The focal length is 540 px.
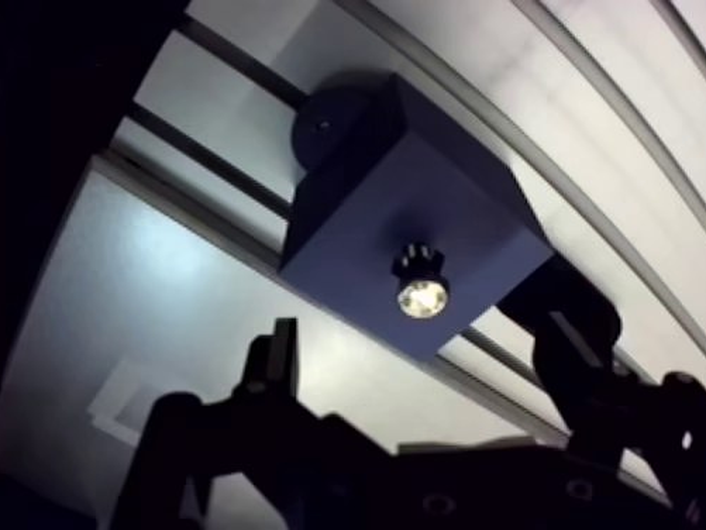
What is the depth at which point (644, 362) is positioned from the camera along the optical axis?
327 millimetres

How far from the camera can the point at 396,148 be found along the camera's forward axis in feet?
0.56

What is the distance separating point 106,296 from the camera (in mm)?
283

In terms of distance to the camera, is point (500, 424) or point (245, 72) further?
point (500, 424)

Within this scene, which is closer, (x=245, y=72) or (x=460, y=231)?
(x=460, y=231)

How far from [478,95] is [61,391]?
1.069ft

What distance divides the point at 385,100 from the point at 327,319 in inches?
5.14

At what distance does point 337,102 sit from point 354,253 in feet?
0.24

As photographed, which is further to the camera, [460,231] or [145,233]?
[145,233]

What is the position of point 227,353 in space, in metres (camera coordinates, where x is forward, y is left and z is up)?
(0.308, 0.073, -0.051)

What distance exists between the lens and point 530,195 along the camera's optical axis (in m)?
0.26

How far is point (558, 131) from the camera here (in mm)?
237

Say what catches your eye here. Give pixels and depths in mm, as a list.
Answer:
- bolt [423,289]: 180 mm

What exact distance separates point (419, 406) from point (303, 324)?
9.9 cm

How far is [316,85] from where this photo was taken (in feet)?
0.75

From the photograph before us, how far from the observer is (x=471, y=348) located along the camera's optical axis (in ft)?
1.05

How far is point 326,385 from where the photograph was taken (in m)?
0.32

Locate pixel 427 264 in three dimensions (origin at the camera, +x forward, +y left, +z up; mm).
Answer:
(185, -26, 0)
